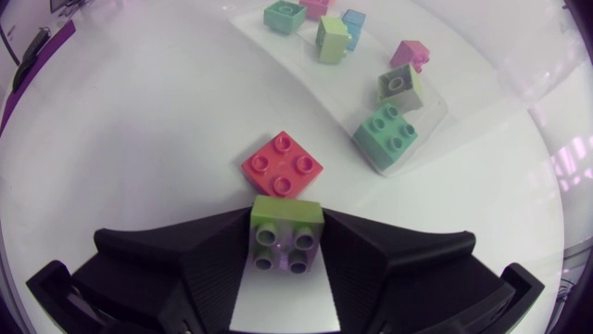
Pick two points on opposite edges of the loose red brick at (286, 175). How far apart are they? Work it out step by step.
Real size ≈ 3.1 cm
Edge pixels: (259, 148), (301, 190)
Size in pixels = √((301 - 259)² + (190 - 148)²) = 59 px
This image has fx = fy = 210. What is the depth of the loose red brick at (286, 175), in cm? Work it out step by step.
Depth = focal length · real size / size in pixels = 210 · 3.1 / 59 = 11.0 cm
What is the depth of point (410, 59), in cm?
15.4
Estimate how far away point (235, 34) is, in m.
0.18
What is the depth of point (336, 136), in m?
0.14
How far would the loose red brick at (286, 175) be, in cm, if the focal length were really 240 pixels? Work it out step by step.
Depth = focal length · real size / size in pixels = 240 · 3.1 / 59 = 12.6 cm
